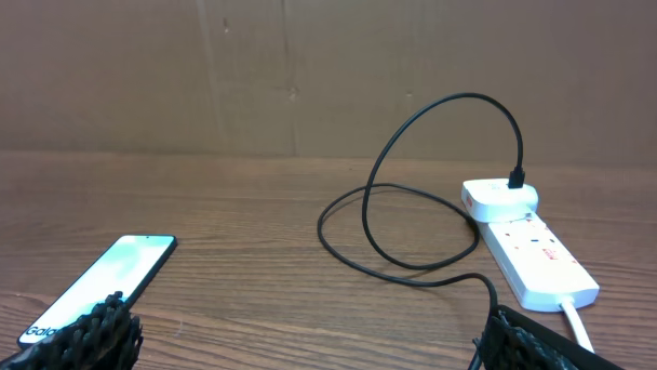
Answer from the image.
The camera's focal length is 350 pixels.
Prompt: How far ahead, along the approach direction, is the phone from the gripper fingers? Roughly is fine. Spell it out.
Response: nine inches

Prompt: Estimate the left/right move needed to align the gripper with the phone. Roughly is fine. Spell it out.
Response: eight inches left

